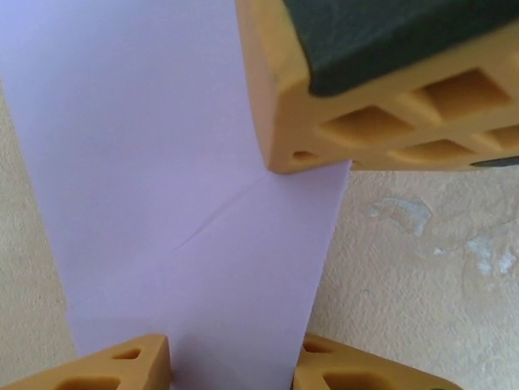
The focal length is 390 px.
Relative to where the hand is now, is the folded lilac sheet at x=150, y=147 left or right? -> Left.
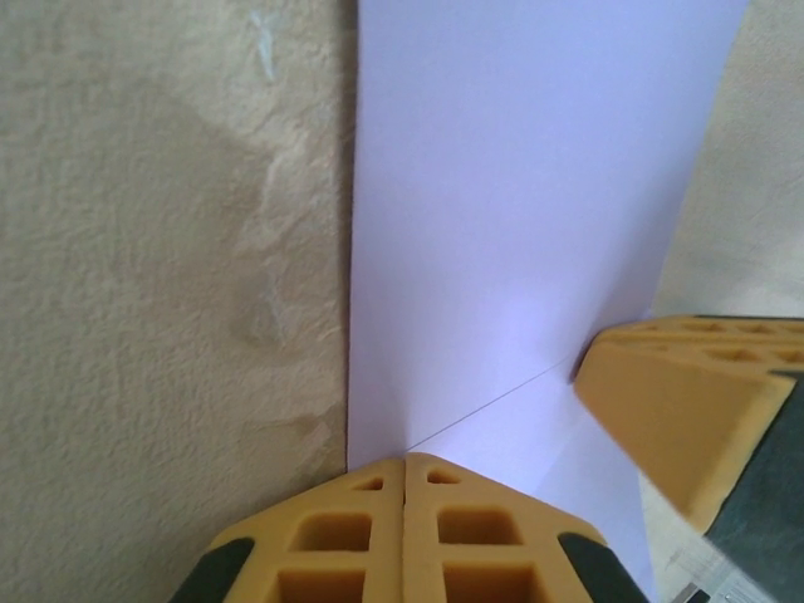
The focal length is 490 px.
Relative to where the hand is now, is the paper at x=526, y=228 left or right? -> Right.
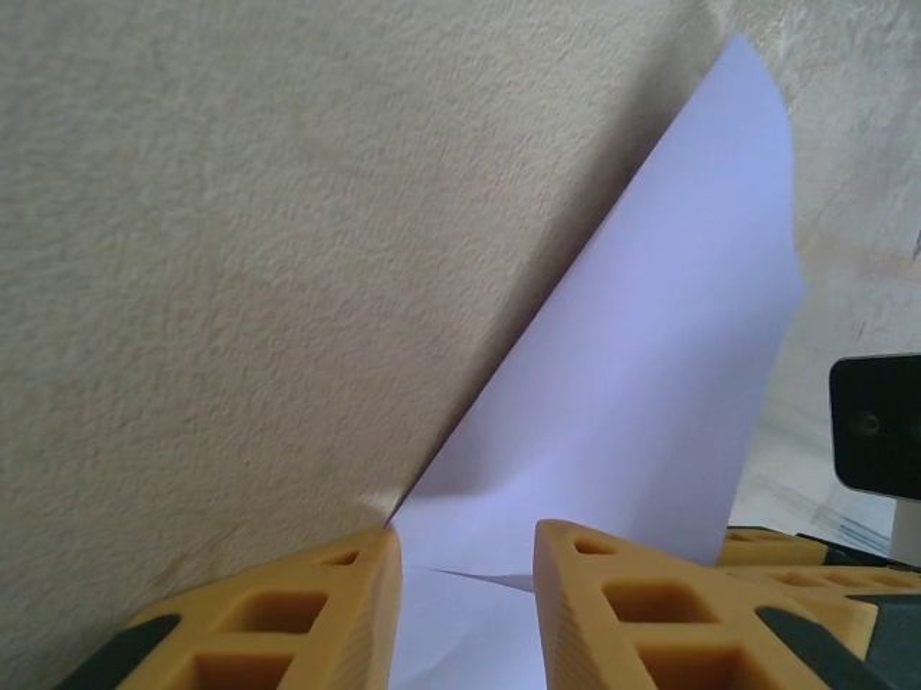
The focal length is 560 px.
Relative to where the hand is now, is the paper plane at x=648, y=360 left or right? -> Right.
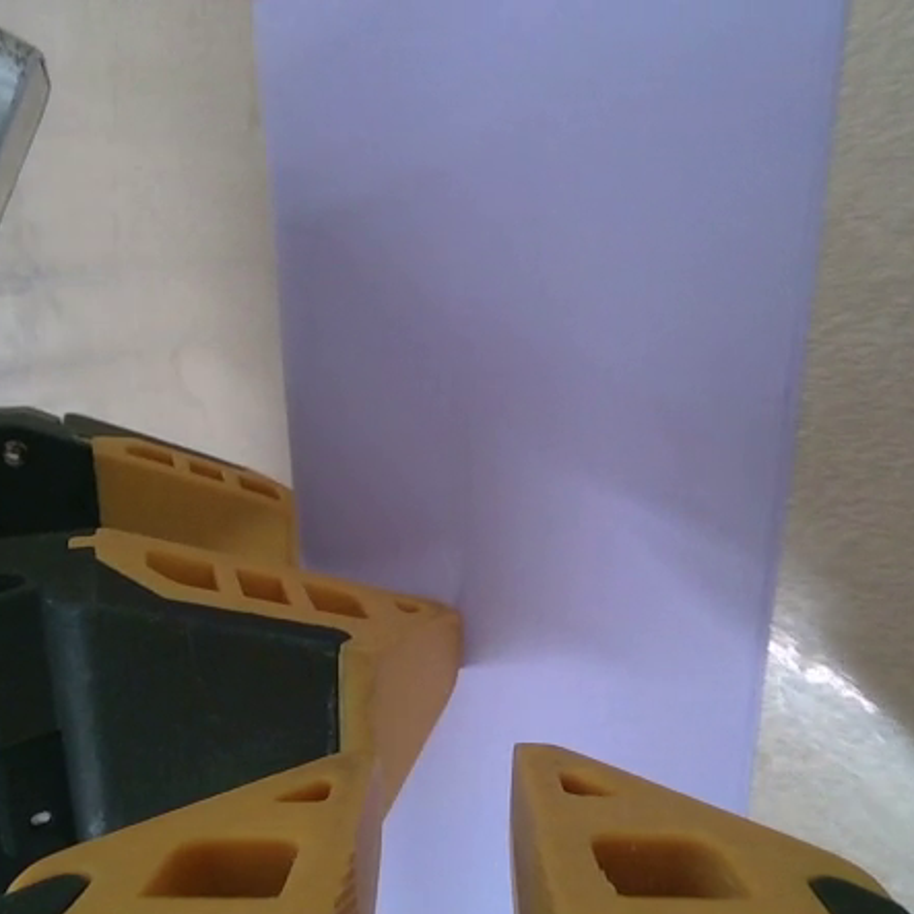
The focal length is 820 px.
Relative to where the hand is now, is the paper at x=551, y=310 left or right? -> Right.
